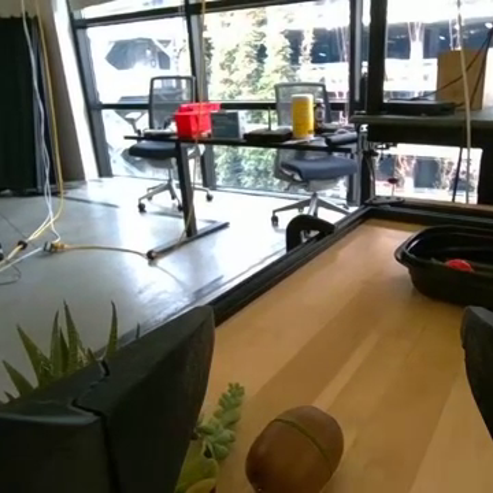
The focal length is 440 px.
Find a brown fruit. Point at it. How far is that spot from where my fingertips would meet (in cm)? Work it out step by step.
Where the fingertips would meet: pixel (341, 328), depth ≈ 11.0 cm
Brown fruit: pixel (293, 456), depth ≈ 25.5 cm
Forward = object depth - fingertip depth = 25.5 - 11.0 = 14.5 cm
Right of the fingertips ≈ -1.4 cm
Down from the fingertips ≈ 10.0 cm
Distance = √(forward² + right² + down²) = √(14.5² + (-1.4)² + 10.0²) = 17.7 cm
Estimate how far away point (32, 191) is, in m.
3.719
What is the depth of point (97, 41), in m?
3.844
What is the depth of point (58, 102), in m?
3.875
